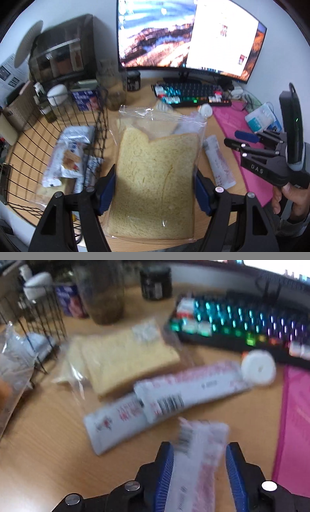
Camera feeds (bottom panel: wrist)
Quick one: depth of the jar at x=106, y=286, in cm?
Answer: 30.1
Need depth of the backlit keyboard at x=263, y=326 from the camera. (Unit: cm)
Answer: 26.8
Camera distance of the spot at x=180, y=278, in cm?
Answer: 45.4
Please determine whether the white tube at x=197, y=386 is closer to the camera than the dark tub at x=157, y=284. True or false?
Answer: true
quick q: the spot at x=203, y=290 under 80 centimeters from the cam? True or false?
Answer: true
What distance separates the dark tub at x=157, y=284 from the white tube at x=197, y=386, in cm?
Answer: 24.8
